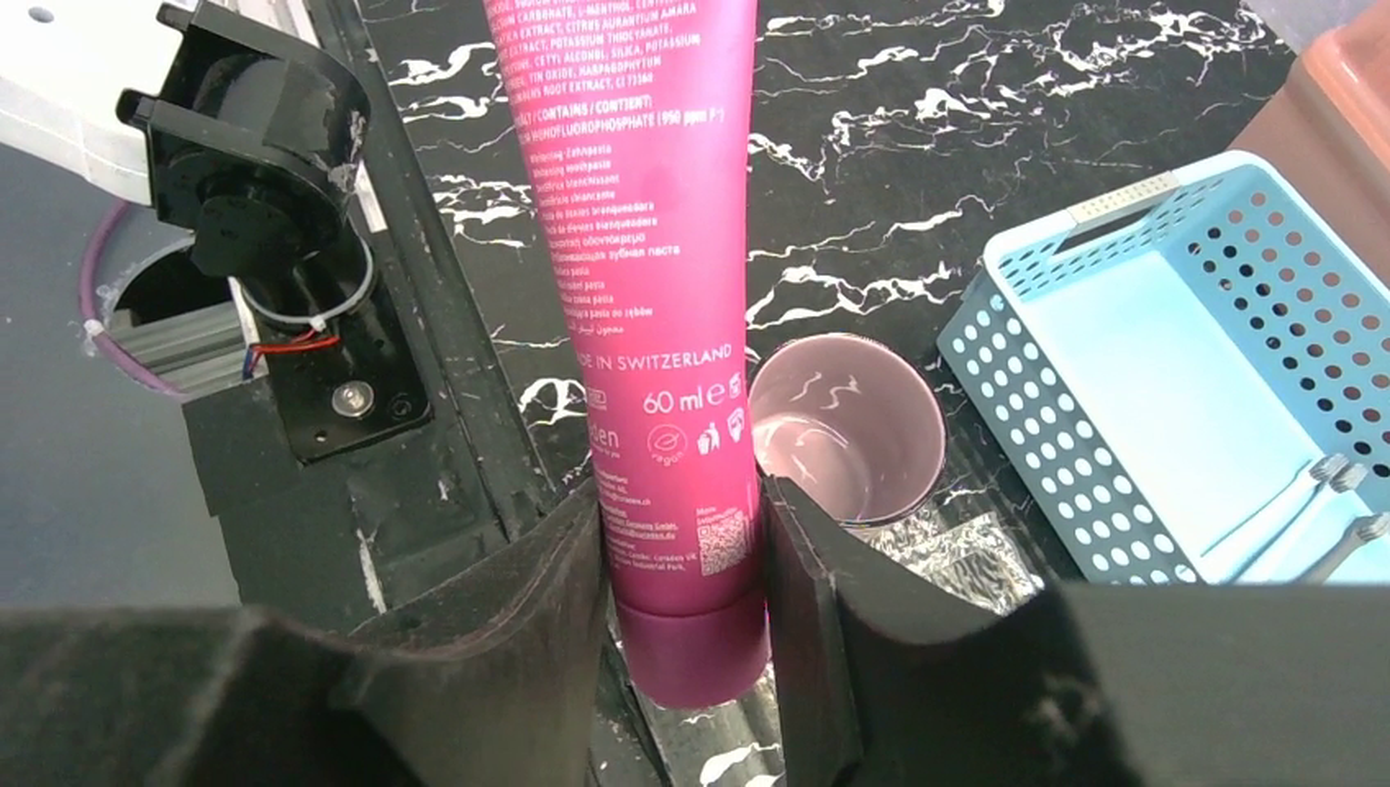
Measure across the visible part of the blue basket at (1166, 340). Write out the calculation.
True span: about 24.0 cm
Edge pixels: (1089, 202), (1316, 559)
Span in pixels = sqrt((1316 - 1089)^2 + (559 - 202)^2) = 423 px
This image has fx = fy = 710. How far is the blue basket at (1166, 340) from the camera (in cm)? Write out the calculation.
Distance from the camera = focal length * true span / span in pixels = 710 * 24.0 / 423 = 40.3 cm
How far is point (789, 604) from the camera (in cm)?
10.8
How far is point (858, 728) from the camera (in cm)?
6.9
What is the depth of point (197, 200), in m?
0.270
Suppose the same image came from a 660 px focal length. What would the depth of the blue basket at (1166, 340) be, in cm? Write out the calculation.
Distance from the camera = focal length * true span / span in pixels = 660 * 24.0 / 423 = 37.4 cm
